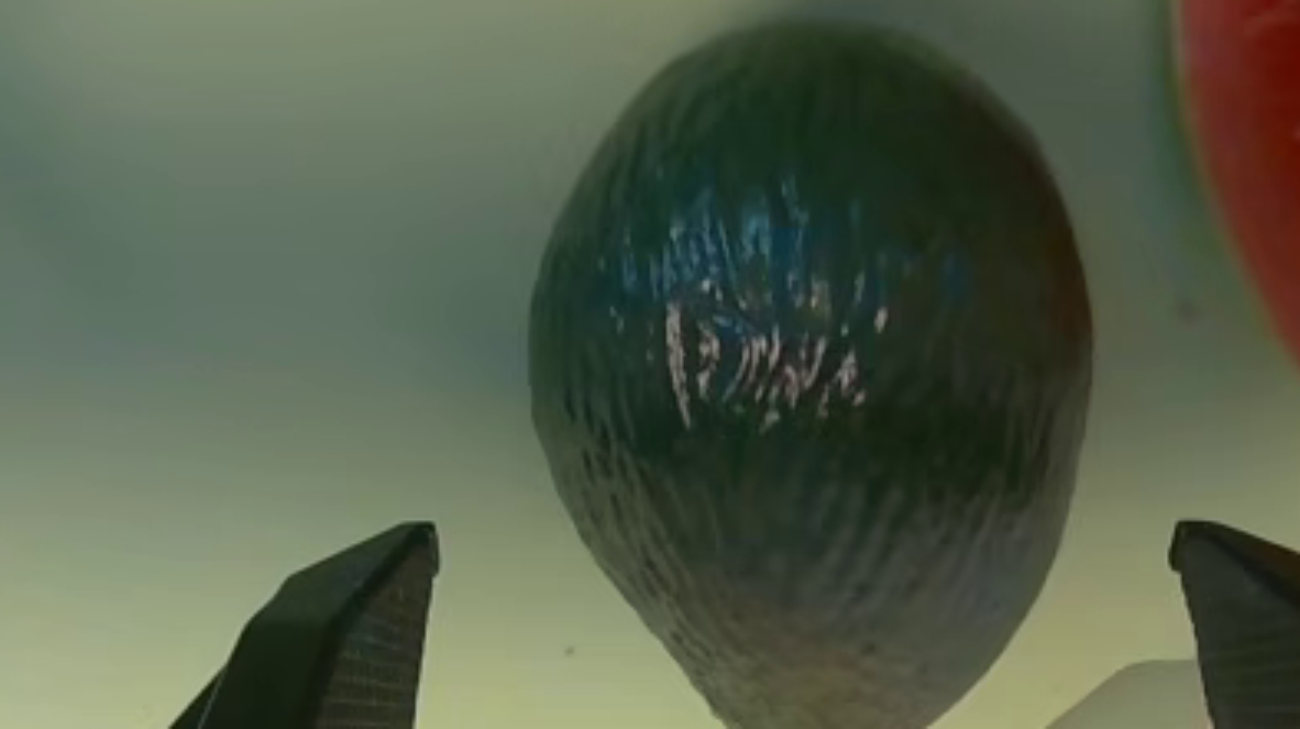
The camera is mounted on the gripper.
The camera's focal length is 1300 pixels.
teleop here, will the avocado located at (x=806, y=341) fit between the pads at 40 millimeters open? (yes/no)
no
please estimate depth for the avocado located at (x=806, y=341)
12.5 centimeters
